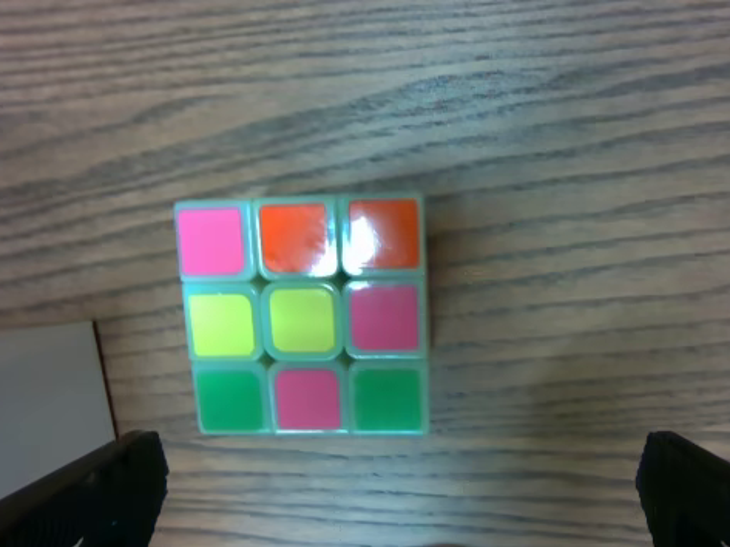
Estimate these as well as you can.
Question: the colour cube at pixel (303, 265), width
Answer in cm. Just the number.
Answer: 5.4

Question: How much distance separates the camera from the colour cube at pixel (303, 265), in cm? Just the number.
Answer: 10.9

